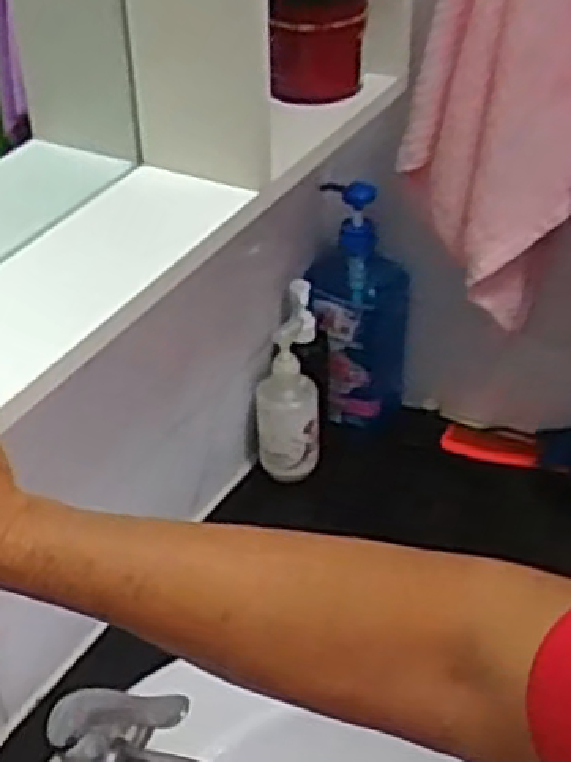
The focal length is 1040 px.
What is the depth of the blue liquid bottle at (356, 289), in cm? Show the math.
Edge pixels: (337, 183), (377, 423)
Physical span ≈ 24.0 cm
Span in pixels = sqrt((377 - 337)^2 + (423 - 183)^2) = 243 px
Distance from the camera = focal length * physical span / span in pixels = 1040 * 24.0 / 243 = 102.7 cm
